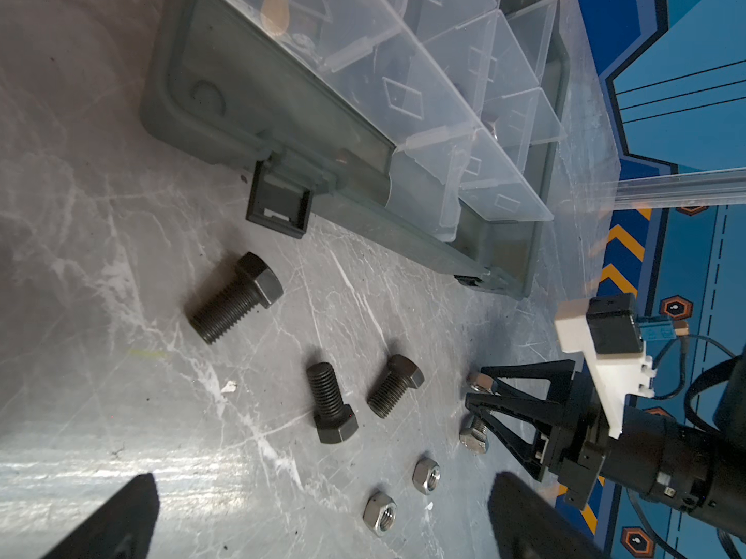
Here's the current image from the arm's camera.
Is the silver nut at pixel (381, 507) on the gripper's right or left side?
A) left
B) right
B
Depth reading at the silver nut at pixel (381, 507)?
A) 9.9 in
B) 20.0 in
C) 40.1 in
D) 4.9 in
A
how far up or down should you move the gripper, in its own frame, to line up on the silver nut at pixel (381, 507)?
A) 6.1 in up
B) 6.1 in down
B
